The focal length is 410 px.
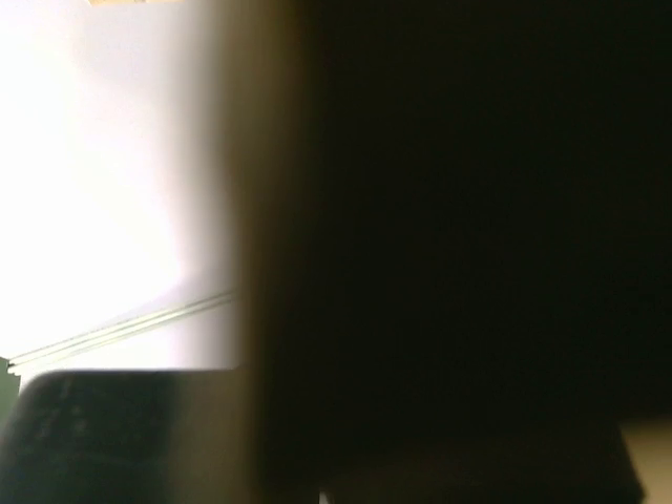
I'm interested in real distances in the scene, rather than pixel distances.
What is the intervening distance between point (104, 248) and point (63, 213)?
11.9cm

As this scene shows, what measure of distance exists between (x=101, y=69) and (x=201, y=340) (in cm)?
66.4

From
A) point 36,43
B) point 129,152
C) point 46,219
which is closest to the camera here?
point 36,43

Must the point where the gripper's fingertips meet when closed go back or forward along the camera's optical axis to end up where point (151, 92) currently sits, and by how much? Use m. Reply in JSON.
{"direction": "forward", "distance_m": 0.405}

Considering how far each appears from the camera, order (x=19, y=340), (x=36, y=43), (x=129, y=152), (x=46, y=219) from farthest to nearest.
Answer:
(x=19, y=340) > (x=46, y=219) > (x=129, y=152) > (x=36, y=43)

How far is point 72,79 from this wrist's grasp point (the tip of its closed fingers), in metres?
0.538

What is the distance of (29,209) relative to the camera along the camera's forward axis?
25.80 inches

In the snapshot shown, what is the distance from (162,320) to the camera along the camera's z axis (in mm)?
1020

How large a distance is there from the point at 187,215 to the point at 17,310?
44.7cm

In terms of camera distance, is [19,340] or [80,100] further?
[19,340]

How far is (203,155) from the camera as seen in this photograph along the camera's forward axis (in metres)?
0.674

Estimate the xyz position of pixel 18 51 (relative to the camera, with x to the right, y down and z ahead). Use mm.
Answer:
(-364, -228, 465)

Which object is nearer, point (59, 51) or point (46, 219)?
point (59, 51)

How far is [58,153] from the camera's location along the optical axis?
1.925ft

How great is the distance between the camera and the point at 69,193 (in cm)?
65.2

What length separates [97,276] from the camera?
0.851 m

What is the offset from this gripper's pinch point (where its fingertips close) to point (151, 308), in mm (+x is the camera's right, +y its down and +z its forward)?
(-462, 123, 874)

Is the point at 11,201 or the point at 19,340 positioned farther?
the point at 19,340

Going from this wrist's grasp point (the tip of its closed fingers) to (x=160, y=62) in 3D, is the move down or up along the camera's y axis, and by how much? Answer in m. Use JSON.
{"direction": "up", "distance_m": 0.261}

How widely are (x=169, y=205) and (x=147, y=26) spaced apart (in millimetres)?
326

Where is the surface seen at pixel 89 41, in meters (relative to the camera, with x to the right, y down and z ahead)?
(-0.291, -0.247, 0.478)

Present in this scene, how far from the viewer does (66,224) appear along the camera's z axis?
0.706 m

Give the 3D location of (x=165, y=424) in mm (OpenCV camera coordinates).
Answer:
(-13, 13, 32)

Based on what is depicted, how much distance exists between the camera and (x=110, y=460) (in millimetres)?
30

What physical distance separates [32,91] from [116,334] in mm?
668

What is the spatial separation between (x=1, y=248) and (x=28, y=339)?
379 mm

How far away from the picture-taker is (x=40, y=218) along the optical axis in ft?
2.220
